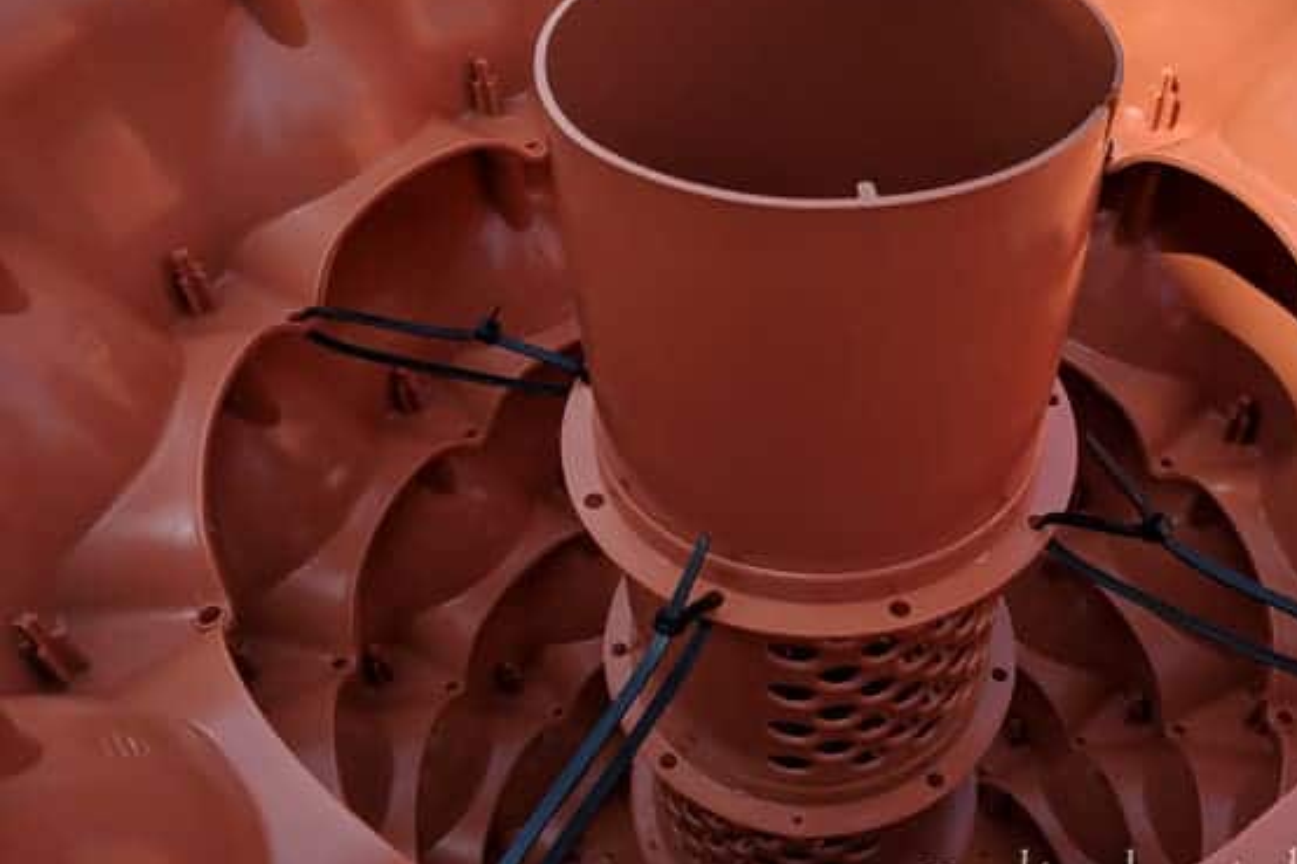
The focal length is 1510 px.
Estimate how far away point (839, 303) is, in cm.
34.9
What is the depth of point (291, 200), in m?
0.604
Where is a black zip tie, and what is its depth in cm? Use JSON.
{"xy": [588, 755], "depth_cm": 38.2}
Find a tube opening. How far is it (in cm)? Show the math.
Pixel: (825, 59)
Edges: (539, 59), (1115, 59)
Size in the image = 1115 - 539 = 576 px
True size: about 17.4 cm
Distance = focal length * true size / size in the image = 1510 * 17.4 / 576 = 45.6 cm
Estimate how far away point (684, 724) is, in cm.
51.4
